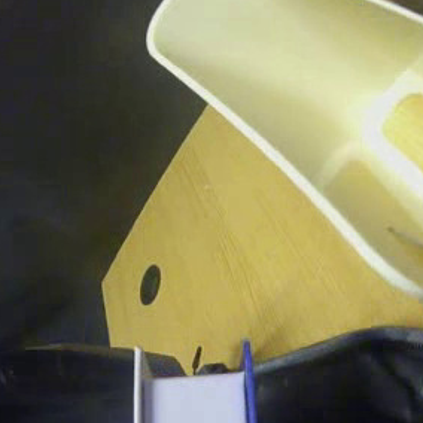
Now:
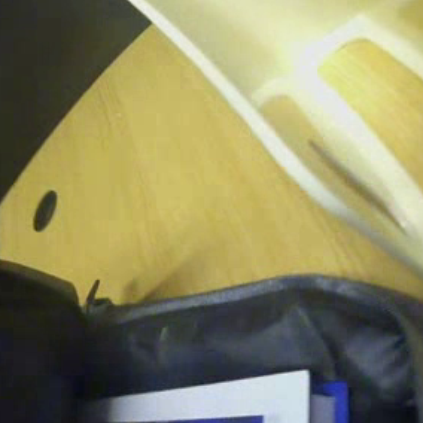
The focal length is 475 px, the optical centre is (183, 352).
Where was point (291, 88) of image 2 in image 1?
[361, 153]
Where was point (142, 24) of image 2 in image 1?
[208, 106]
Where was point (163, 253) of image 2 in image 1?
[266, 316]
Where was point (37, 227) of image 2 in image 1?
[145, 300]
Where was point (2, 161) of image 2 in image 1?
[101, 237]
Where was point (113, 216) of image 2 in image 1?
[217, 286]
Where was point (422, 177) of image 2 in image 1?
out of view
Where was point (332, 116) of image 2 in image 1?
[403, 178]
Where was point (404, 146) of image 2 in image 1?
out of view
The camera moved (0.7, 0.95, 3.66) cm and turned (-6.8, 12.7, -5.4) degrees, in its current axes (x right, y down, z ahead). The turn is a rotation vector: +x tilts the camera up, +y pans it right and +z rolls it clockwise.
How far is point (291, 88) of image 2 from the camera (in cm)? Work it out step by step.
In image 1: (361, 153)
Lens distortion: too large to triangulate
Estimated depth ≈ 25.9 cm
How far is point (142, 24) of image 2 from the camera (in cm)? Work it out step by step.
In image 1: (208, 106)
Lens distortion: too large to triangulate
Estimated depth ≈ 42.7 cm
